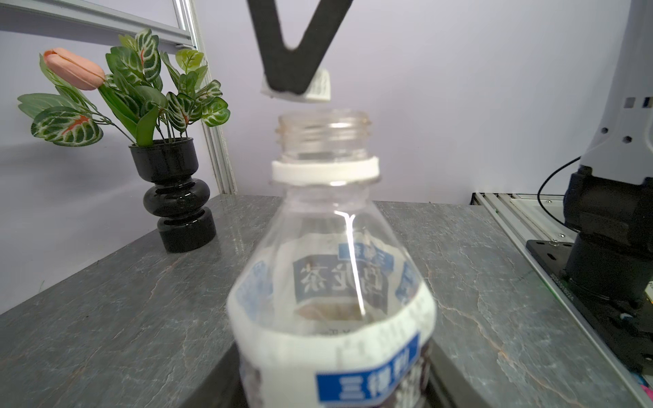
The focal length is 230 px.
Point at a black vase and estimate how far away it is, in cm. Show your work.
Position in the image: (166, 160)
Edge pixels: (162, 140), (189, 250)
Span in pixels = sqrt((189 - 162)^2 + (250 - 140)^2) = 113 px
Real span: about 18.1 cm
Depth = focal length * real span / span in pixels = 230 * 18.1 / 113 = 36.8 cm
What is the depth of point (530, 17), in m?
0.441
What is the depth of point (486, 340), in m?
0.232
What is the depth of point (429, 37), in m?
0.486
